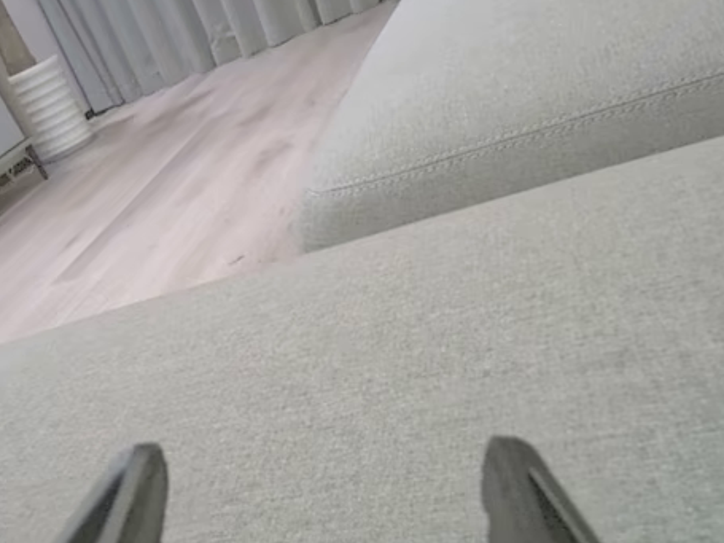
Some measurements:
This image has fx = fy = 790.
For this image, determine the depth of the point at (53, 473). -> approximately 28 centimetres
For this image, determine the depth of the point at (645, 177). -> approximately 34 centimetres
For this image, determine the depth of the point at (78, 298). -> approximately 171 centimetres
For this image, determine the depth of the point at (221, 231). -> approximately 174 centimetres
